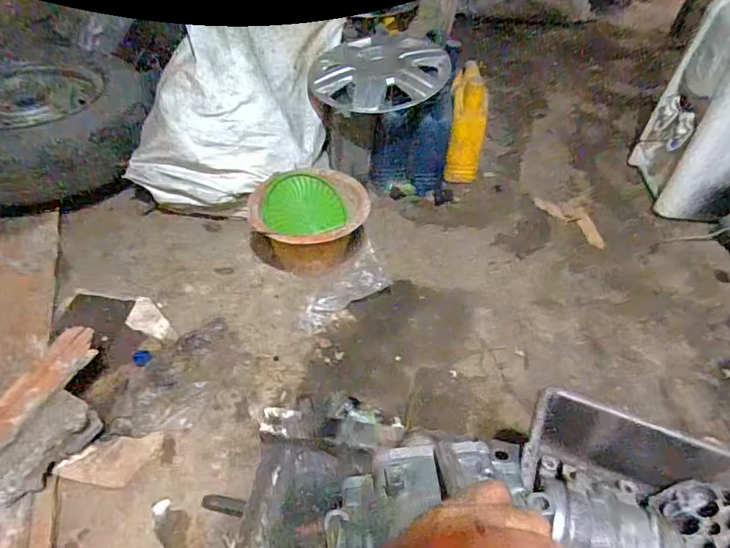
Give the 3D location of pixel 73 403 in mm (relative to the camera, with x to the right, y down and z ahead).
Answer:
(-464, 206, 771)

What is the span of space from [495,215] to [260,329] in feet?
2.262

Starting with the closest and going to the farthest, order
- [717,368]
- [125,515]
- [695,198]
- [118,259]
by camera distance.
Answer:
[125,515] → [717,368] → [118,259] → [695,198]

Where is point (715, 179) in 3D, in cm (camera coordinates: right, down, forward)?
(86.6, -23.4, 119.4)

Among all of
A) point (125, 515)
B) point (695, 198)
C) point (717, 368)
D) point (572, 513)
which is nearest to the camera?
point (572, 513)

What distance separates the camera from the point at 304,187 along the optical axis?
1070 mm

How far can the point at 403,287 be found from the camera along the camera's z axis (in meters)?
1.059

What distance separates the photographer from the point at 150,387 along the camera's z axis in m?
0.874

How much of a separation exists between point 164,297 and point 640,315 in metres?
1.033

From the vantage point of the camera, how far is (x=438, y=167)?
131.2 cm

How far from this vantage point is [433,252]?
1184 millimetres

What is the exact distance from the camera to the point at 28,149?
3.882 ft

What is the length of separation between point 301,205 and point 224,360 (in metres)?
0.367

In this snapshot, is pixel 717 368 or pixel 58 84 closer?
pixel 717 368

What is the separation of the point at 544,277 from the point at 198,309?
2.587ft

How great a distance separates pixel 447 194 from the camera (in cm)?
134.8

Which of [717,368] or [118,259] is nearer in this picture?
[717,368]

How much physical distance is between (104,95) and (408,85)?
780 millimetres

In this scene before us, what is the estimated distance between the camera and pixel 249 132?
1.077 m

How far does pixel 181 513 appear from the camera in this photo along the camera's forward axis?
0.752 metres

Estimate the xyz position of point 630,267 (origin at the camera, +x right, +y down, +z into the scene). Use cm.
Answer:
(65.0, -1.7, 118.6)

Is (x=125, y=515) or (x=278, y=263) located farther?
(x=278, y=263)

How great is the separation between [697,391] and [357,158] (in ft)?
3.042
